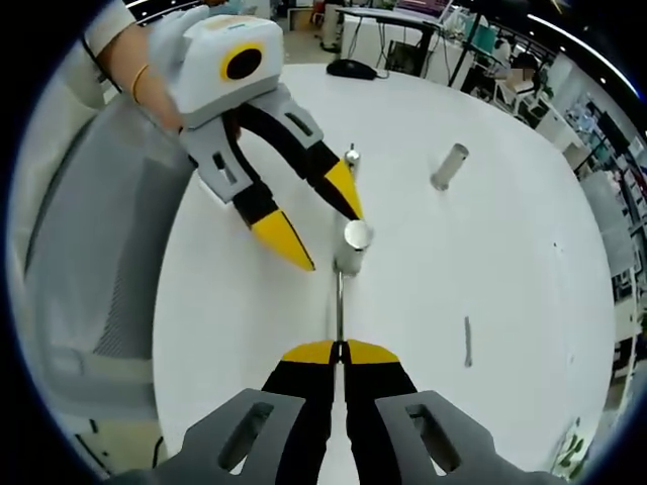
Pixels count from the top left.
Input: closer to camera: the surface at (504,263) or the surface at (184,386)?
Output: the surface at (184,386)
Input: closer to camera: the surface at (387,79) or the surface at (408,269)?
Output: the surface at (408,269)
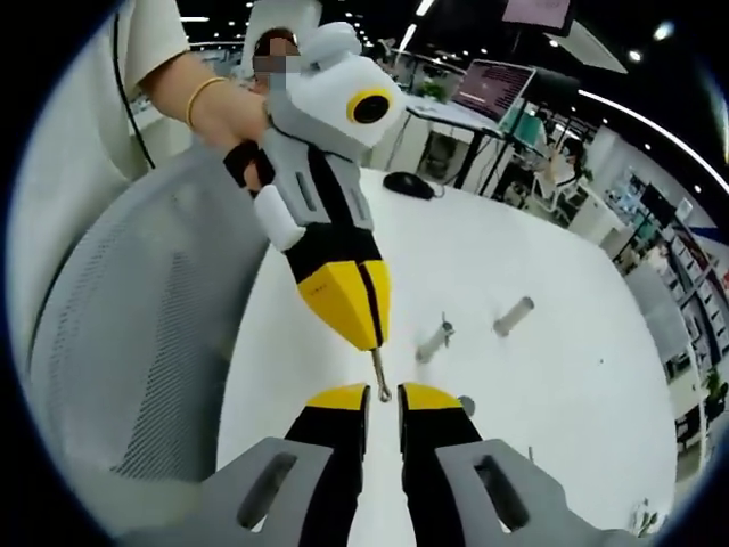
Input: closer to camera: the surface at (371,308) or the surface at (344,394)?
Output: the surface at (344,394)
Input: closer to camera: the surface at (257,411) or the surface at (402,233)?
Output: the surface at (257,411)
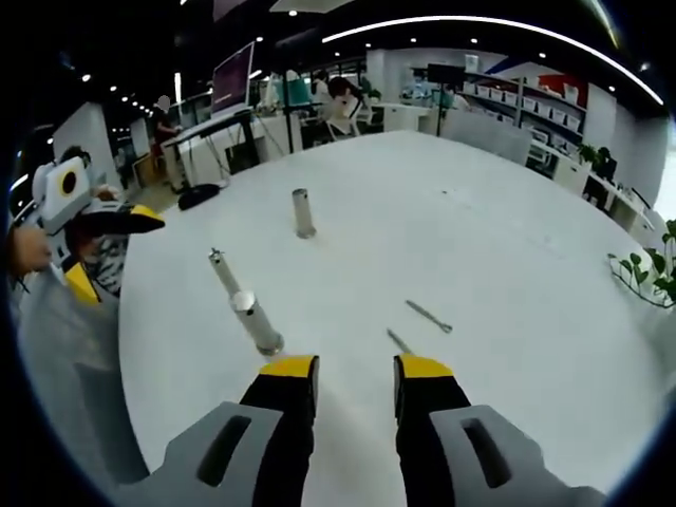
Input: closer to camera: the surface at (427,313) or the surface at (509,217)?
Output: the surface at (427,313)
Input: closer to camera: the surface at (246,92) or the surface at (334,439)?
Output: the surface at (334,439)
